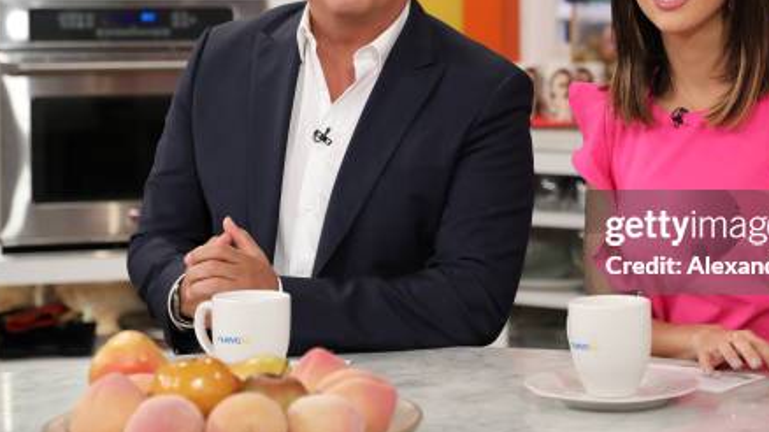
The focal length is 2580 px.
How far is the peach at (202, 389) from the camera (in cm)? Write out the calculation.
Endpoints: (160, 367), (230, 395)
Actual size ≈ 6.5 cm
Apparent size = √((230 − 160)² + (395 − 367)²) = 75 px
Distance from the camera = focal length × actual size ÷ apparent size = 2580 × 6.5 ÷ 75 = 223.6 cm
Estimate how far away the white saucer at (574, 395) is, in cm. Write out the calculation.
Endpoints: (527, 390), (698, 382)
Actual size ≈ 17.8 cm
Apparent size = √((698 − 527)² + (390 − 382)²) = 171 px
Distance from the camera = focal length × actual size ÷ apparent size = 2580 × 17.8 ÷ 171 = 268.6 cm
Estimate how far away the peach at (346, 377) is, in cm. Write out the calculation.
Endpoints: (315, 391), (380, 377)
Actual size ≈ 6.0 cm
Apparent size = √((380 − 315)² + (391 − 377)²) = 66 px
Distance from the camera = focal length × actual size ÷ apparent size = 2580 × 6.0 ÷ 66 = 234.5 cm
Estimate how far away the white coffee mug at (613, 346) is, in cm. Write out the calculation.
Endpoints: (608, 294), (608, 397)
Actual size ≈ 10.6 cm
Apparent size = 397 − 294 = 103 px
Distance from the camera = focal length × actual size ÷ apparent size = 2580 × 10.6 ÷ 103 = 265.5 cm
